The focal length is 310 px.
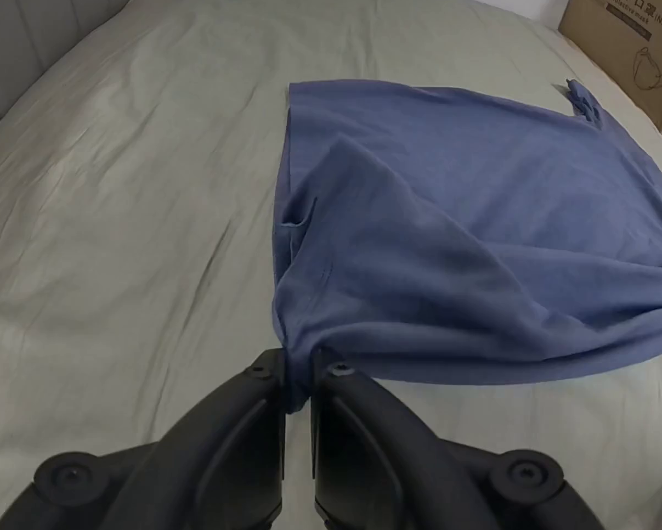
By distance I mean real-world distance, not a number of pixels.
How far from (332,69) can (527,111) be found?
25.4 centimetres

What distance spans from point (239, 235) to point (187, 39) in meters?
0.380

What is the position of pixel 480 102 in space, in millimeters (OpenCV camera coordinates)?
(183, -184, 310)

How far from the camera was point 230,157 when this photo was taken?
240 millimetres

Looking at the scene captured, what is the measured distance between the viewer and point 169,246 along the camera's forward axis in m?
0.197

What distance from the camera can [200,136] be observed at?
0.816ft

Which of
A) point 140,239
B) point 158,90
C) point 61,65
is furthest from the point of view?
point 61,65

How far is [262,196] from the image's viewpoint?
0.735 ft

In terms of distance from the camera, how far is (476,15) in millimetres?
569

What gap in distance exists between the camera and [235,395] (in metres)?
0.079

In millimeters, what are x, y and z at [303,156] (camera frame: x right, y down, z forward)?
(-22, -89, 243)

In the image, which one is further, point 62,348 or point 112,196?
point 112,196

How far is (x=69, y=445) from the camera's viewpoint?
0.408ft

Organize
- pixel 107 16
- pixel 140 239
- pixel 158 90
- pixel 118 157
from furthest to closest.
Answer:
pixel 107 16 → pixel 158 90 → pixel 118 157 → pixel 140 239

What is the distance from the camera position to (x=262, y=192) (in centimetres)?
22.6

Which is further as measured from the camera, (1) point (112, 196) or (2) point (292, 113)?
(2) point (292, 113)

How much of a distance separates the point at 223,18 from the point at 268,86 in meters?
0.276

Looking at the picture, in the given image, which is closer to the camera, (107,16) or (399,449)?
(399,449)

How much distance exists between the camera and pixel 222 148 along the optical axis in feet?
0.798

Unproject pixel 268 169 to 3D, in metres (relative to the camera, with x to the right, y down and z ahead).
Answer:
(-0.050, -0.076, 0.237)

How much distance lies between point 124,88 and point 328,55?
26.8 centimetres

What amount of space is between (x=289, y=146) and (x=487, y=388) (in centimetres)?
23.5

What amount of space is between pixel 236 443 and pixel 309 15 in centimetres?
58.8
